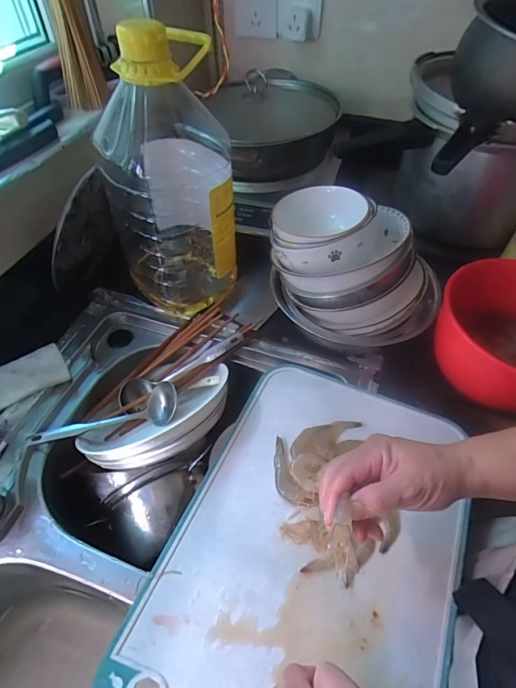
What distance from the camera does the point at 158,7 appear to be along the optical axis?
0.773 m

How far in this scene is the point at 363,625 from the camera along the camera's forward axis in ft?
1.182

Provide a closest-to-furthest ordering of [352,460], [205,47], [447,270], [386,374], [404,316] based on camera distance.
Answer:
[352,460] < [205,47] < [404,316] < [386,374] < [447,270]

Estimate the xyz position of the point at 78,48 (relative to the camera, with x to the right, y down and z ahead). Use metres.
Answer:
(-0.256, -0.422, 0.561)

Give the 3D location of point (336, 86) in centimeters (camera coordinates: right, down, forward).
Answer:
(17.5, -57.6, 87.7)

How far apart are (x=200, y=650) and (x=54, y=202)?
555 mm

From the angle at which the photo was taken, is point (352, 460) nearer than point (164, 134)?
Yes

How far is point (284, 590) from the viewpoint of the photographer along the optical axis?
0.377 meters

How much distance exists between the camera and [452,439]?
0.470 m

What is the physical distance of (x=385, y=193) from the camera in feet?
2.194

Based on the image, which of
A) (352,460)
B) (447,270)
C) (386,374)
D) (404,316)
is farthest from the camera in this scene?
(447,270)

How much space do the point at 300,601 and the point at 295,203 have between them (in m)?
0.455

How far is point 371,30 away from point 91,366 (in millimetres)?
803

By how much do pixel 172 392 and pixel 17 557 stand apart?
23.6 centimetres

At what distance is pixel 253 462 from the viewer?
454 millimetres

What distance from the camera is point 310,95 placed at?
0.725 metres

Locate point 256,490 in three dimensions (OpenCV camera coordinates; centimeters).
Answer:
(-0.2, 16.2, 43.5)

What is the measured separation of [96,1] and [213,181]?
0.411m

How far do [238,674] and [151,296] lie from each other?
1.504ft

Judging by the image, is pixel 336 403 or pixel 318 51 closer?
pixel 336 403

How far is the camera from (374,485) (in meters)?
0.312

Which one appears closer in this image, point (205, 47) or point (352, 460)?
point (352, 460)

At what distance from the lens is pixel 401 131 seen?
574mm
